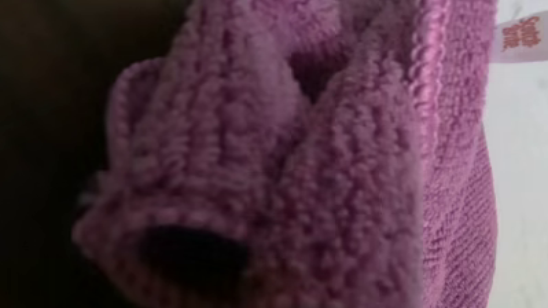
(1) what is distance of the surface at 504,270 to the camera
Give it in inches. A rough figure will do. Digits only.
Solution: 11
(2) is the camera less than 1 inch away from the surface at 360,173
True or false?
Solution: False.
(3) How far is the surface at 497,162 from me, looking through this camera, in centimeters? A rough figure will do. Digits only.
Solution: 23
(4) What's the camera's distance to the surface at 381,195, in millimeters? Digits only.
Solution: 63
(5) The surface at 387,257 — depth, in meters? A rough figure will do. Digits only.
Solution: 0.06
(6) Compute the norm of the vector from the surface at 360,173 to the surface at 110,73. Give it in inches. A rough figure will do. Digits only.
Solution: 2
